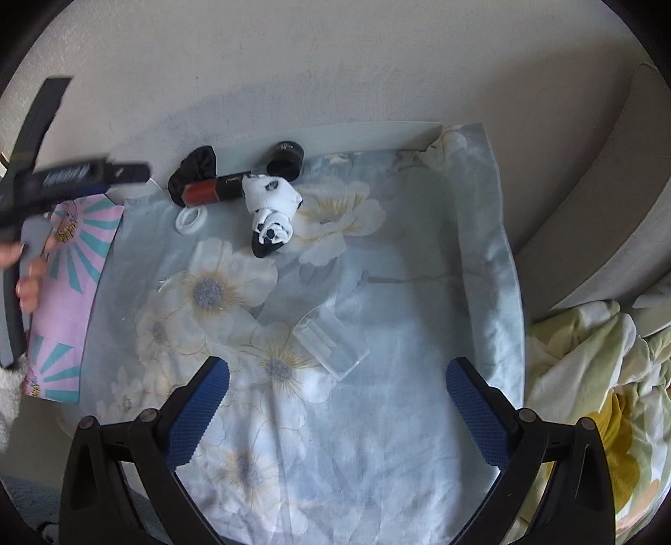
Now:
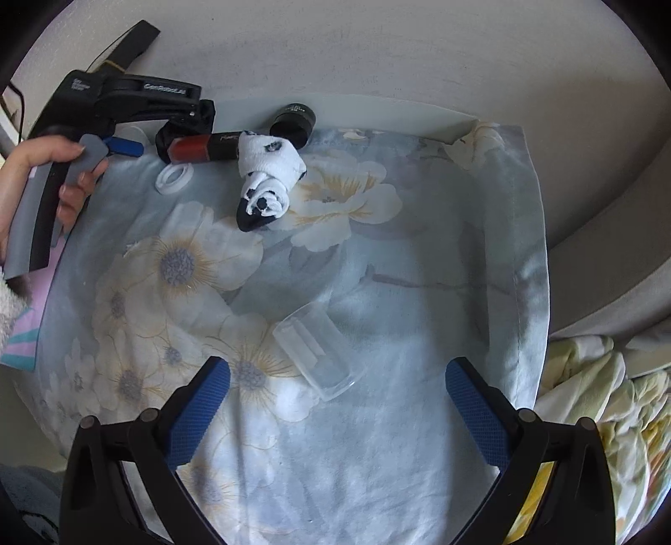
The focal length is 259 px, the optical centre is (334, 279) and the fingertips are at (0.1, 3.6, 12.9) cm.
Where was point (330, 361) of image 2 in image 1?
[342, 350]
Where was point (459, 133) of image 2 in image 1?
[429, 140]
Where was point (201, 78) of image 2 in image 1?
[198, 128]
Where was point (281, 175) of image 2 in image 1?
[282, 208]
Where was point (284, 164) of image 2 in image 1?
[283, 199]
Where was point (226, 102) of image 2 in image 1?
[223, 147]
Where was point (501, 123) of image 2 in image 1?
[464, 123]
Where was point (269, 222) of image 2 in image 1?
[279, 247]
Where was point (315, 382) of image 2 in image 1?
[331, 368]
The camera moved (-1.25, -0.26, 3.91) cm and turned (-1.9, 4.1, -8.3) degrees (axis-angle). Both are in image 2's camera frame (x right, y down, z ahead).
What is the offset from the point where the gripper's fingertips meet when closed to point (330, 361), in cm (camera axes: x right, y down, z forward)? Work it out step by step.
Match in image 1: (342, 350)
Lens distortion: small
Corrected for the turn = (342, 350) rotated by (1.9, -4.1, 8.3) degrees = (314, 340)
Parallax in y = 340 - 361 = -21 px
Pixels from centre = 340 - 279 = 61 px
Depth = (focal length · move down - pixels from centre · move ahead) / parallax = (259 · (-0.26) - 61 · 3.91) / (-21) = (-67.34 - 238.51) / (-21) = -305.85 / (-21) = 14.6 cm
Right of the camera ≈ -0.2 cm
Down from the camera ≈ 4.8 cm
From the fingertips = (right, down, depth) - fingertips = (-0.2, 4.8, 14.6) - (0.1, 3.6, 12.9) = (-0.3, 1.2, 1.7) cm
Between the fingers? maybe
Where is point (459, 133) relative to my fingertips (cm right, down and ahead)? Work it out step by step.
Match in image 1: (429, 140)
Lens distortion: too large to triangulate
Depth by eye ≈ 19.2 cm
Right of the camera ≈ 11.6 cm
Down from the camera ≈ -13.6 cm
From the fingertips = (right, down, depth) - fingertips = (11.6, -13.6, 19.2) - (0.1, 3.6, 12.9) = (11.5, -17.2, 6.3) cm
Between the fingers? no
